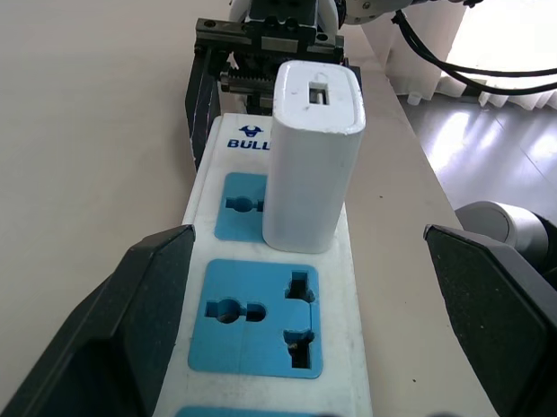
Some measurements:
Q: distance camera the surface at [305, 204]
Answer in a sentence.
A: The distance from the camera to the surface at [305, 204] is 10.0 centimetres.
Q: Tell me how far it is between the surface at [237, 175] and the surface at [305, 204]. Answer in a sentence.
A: Taking depth into account, the surface at [237, 175] and the surface at [305, 204] are 4.3 centimetres apart.
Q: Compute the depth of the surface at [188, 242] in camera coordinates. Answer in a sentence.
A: The estimated depth of the surface at [188, 242] from the camera is 10.1 centimetres.
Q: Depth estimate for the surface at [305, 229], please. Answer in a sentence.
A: From where the picture was taken, the surface at [305, 229] is about 10.6 centimetres away.
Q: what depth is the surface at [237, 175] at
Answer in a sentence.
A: The scene depth at the surface at [237, 175] is 13.4 centimetres.
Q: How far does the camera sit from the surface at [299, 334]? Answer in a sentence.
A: In this image, the depth of the surface at [299, 334] is roughly 9.6 centimetres.
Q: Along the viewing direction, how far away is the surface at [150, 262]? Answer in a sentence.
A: From the lens, the surface at [150, 262] is about 7.4 centimetres away.
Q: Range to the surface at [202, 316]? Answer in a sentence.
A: The depth of the surface at [202, 316] is 9.2 centimetres.
